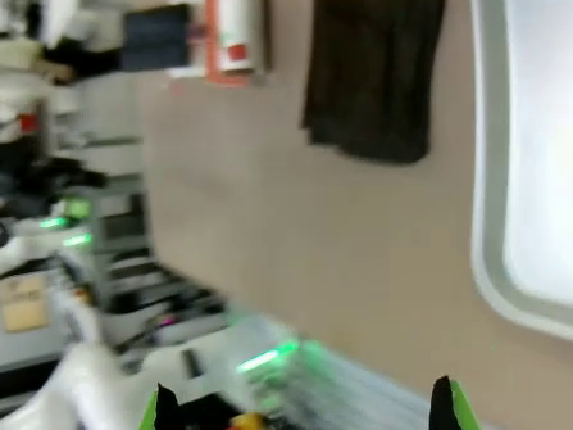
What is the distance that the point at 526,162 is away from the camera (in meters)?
0.313

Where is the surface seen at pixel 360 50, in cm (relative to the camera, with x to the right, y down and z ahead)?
(6.9, -15.4, 41.9)

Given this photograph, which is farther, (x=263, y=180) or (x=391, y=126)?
(x=263, y=180)

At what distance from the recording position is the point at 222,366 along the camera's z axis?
0.831 m

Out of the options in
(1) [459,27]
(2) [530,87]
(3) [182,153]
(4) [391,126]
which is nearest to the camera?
(2) [530,87]

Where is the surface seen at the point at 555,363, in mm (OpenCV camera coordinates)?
(209, 111, 309)

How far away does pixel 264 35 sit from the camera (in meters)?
0.548

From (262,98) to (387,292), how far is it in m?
0.286

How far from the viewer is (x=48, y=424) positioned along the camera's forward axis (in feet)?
2.153

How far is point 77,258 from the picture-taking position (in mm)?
2093

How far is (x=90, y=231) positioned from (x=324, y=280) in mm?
1773

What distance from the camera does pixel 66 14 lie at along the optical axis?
151.1 centimetres

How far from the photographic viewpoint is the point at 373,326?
47.4cm

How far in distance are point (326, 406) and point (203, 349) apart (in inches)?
9.73

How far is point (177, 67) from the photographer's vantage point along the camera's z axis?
1.815ft

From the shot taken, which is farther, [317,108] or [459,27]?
[317,108]

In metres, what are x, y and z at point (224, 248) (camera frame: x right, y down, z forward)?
(-0.094, 0.050, 0.714)

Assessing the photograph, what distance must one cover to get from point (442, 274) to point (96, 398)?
559 millimetres

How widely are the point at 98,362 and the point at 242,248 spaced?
1.026 ft

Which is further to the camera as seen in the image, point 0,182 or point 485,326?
point 0,182

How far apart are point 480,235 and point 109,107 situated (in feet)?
12.751

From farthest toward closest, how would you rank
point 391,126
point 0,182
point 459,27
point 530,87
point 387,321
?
point 0,182 → point 387,321 → point 391,126 → point 459,27 → point 530,87

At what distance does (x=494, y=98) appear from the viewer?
1.027 ft
